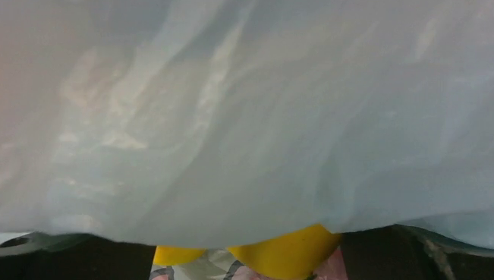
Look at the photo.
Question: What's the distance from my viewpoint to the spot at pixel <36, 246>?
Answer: about 7 cm

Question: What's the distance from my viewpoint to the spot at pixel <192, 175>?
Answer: about 7 cm

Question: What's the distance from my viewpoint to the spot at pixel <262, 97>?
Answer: about 6 cm

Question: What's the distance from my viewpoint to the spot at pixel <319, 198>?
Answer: about 7 cm

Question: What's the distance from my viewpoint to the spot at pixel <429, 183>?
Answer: about 7 cm

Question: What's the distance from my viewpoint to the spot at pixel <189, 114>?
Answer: about 6 cm

